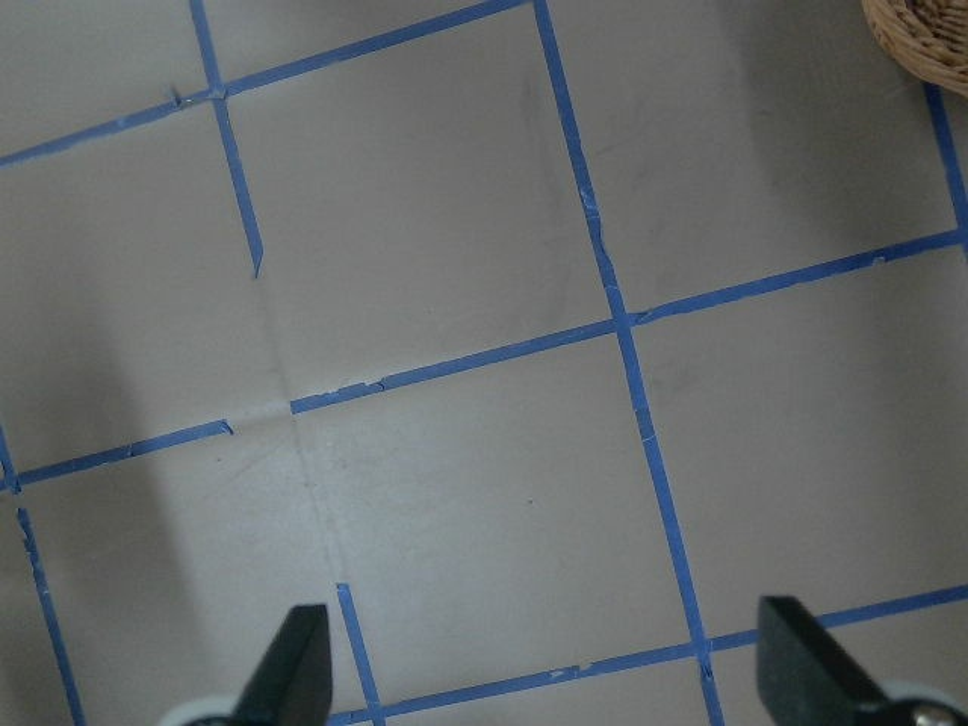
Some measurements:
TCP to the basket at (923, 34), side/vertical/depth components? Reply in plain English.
Travel 23.6 centimetres right, 21.8 centimetres up and 26.5 centimetres forward.

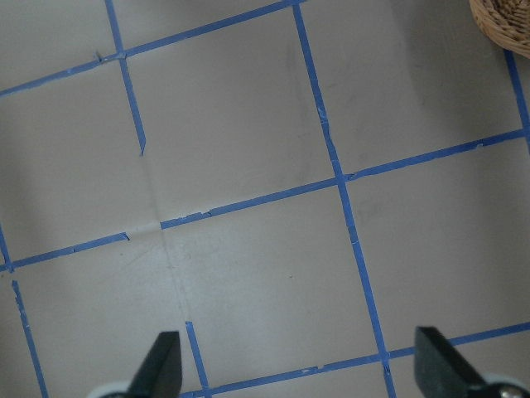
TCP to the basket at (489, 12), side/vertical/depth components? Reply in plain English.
Travel 22.2 centimetres right, 22.7 centimetres up and 27.2 centimetres forward.

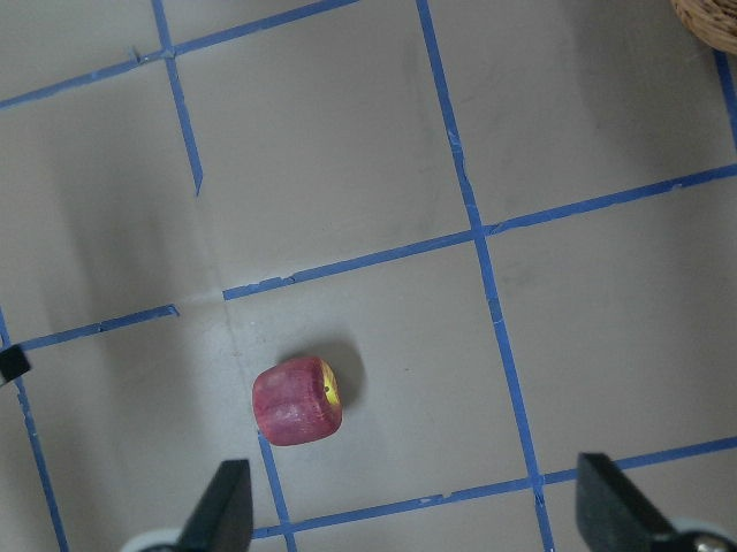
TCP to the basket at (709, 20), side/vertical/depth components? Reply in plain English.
Travel 23.8 centimetres right, 22.0 centimetres up and 25.9 centimetres forward.

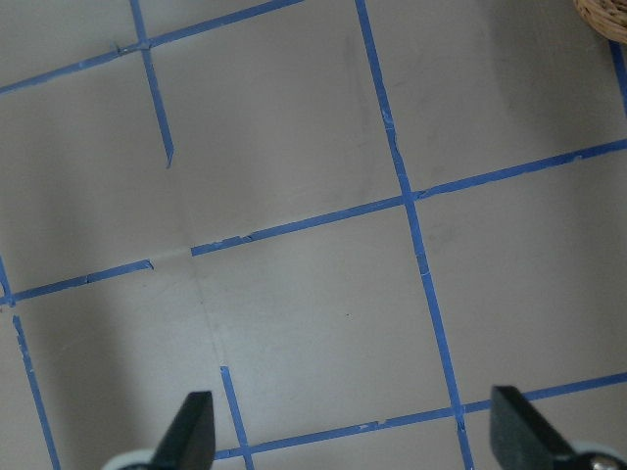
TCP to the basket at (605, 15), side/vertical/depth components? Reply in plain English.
Travel 23.7 centimetres right, 22.0 centimetres up and 25.4 centimetres forward.

